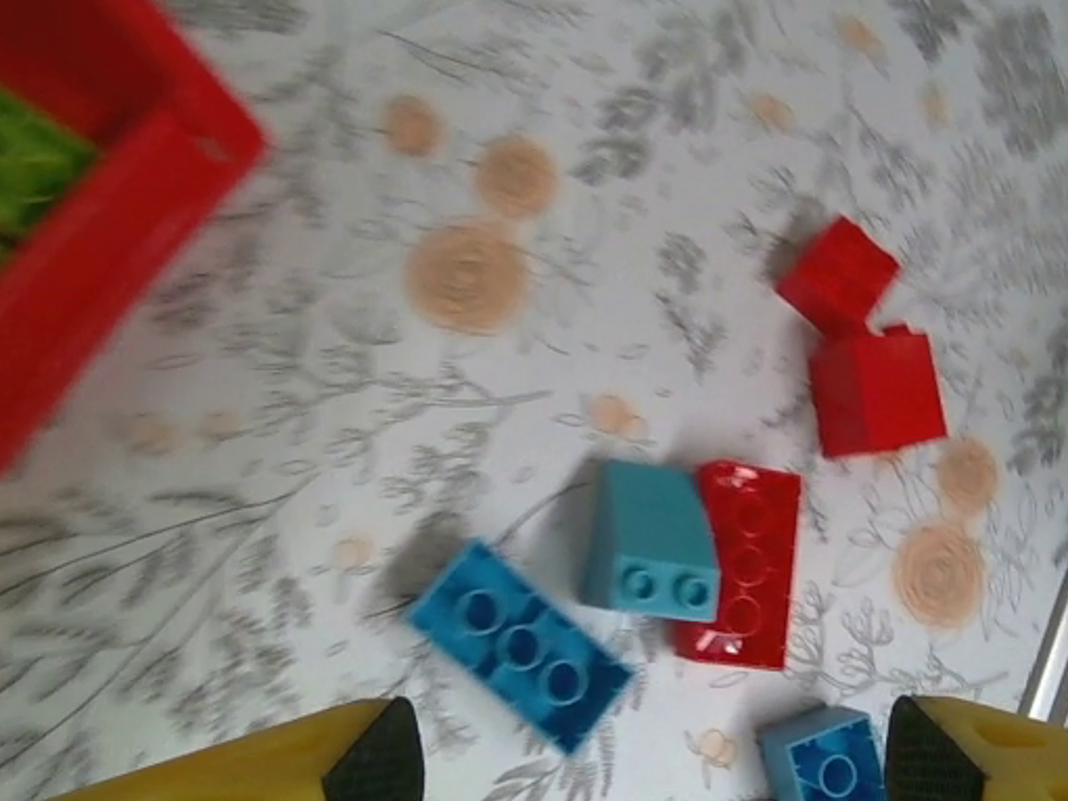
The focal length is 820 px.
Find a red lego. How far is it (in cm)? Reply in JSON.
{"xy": [749, 500], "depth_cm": 26.6}
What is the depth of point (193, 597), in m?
0.234
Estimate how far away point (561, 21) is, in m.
0.296
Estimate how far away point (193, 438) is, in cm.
24.0
